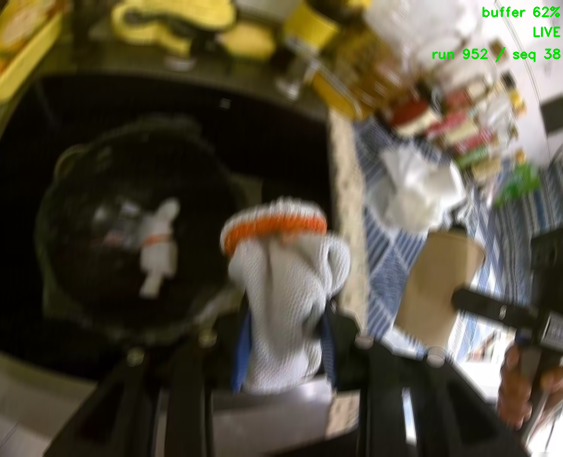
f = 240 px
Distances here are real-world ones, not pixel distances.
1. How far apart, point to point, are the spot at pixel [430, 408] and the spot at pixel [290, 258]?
about 8.1 centimetres
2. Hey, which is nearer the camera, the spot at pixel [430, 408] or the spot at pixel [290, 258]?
the spot at pixel [430, 408]
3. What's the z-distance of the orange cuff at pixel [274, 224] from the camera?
about 11.4 centimetres
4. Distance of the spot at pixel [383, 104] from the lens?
about 28.3 centimetres
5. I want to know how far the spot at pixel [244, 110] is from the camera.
about 26.7 centimetres
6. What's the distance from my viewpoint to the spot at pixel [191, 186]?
about 31.7 centimetres
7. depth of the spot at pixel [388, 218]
about 29.2 centimetres
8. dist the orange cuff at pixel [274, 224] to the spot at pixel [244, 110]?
about 21.3 centimetres
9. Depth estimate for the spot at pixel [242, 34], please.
about 22.7 centimetres
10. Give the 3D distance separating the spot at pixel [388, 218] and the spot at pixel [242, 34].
about 30.5 centimetres
